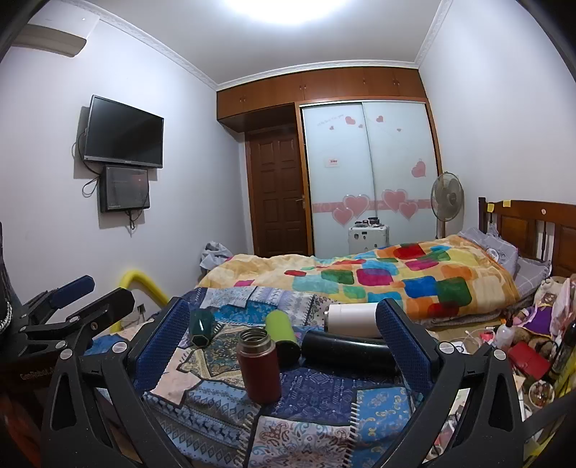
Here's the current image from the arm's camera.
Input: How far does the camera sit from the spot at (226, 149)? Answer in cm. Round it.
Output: 270 cm
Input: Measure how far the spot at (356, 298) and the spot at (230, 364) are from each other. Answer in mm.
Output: 536 mm
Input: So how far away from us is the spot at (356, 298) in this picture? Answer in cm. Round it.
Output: 78 cm
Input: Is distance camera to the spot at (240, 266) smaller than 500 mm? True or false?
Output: False
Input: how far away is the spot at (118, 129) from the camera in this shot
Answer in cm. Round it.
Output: 103 cm
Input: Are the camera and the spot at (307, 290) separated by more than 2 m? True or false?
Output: False
